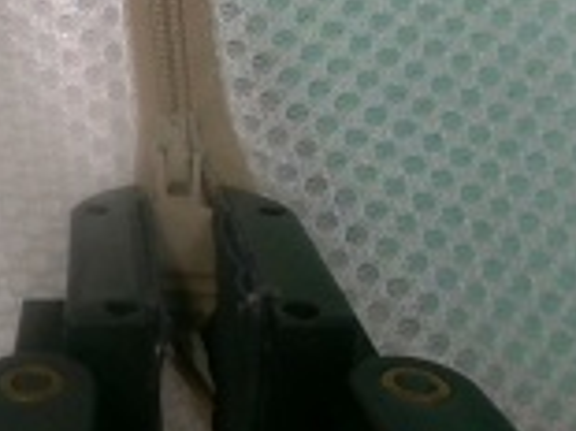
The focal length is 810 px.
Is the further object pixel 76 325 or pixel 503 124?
pixel 503 124

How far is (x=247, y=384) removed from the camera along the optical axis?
0.077 meters

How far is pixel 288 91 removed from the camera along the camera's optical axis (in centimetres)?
11.8

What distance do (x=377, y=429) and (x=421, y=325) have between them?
6.2 cm

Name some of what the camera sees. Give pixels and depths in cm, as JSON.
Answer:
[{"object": "zipper", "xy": [165, 1], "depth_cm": 10.1}]

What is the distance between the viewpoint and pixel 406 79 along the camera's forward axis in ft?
0.426

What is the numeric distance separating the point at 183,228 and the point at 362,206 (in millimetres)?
39

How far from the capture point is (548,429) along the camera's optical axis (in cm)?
13.0

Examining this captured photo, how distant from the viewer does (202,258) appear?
9.4 centimetres

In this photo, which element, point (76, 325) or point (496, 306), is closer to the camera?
point (76, 325)

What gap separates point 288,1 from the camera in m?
0.125

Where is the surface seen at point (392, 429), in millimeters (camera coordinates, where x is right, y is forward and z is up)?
(8, 67, -17)

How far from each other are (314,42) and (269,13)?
1.3 cm

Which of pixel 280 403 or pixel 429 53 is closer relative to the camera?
pixel 280 403

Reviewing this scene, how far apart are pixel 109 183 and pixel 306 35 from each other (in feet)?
0.133

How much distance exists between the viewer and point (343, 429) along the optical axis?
2.92 inches

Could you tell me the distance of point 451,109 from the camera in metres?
0.131

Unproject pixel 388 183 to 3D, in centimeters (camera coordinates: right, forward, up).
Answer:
(1.4, 12.8, 0.5)
